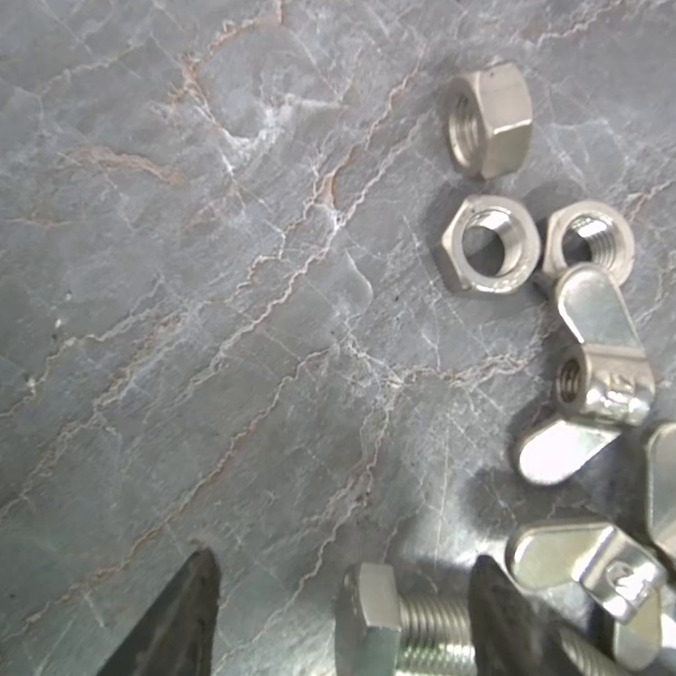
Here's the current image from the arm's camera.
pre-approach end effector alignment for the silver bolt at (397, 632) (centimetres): right 1.3, then down 1.5
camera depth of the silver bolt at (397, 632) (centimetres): 9.9
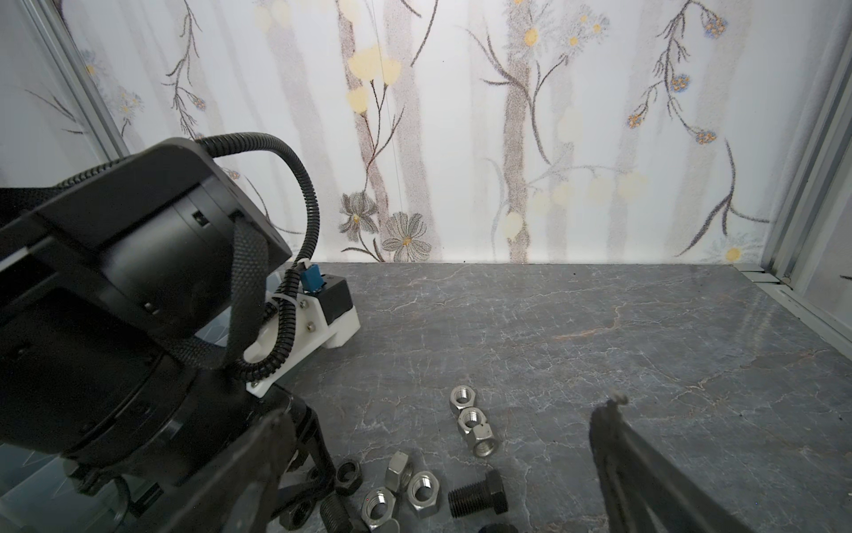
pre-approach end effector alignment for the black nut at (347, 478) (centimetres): left 7.2, then down 17.2
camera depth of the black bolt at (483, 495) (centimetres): 21.6
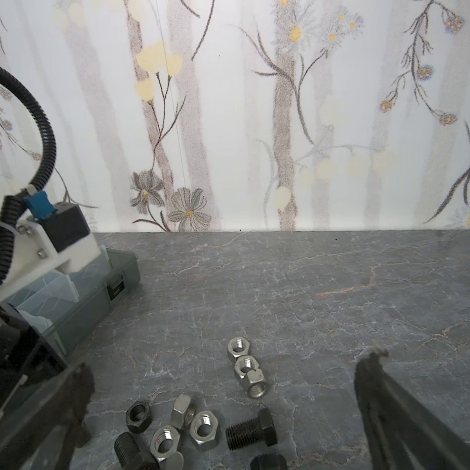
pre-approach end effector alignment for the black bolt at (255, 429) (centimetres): right 3.1, then down 15.0
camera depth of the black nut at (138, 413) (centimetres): 26.0
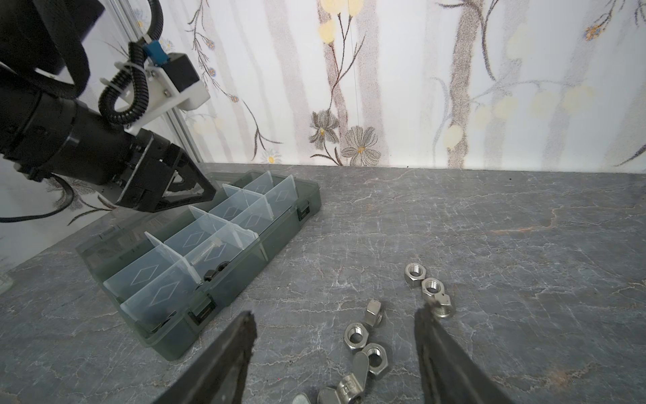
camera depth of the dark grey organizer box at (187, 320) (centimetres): 25.2
